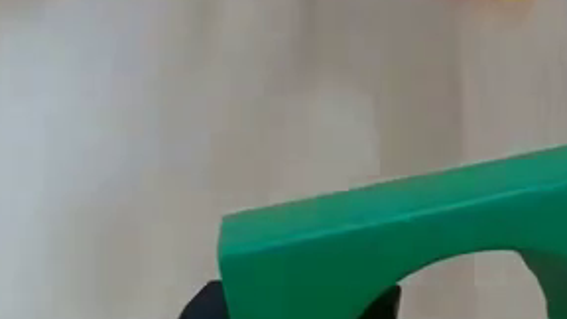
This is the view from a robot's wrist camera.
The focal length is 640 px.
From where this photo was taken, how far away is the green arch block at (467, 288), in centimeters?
28.8

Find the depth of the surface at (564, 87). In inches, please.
15.4

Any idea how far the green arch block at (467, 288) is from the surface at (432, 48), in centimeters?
15.0

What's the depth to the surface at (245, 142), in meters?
0.300

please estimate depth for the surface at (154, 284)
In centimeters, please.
24.4

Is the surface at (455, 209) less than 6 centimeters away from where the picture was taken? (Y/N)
N

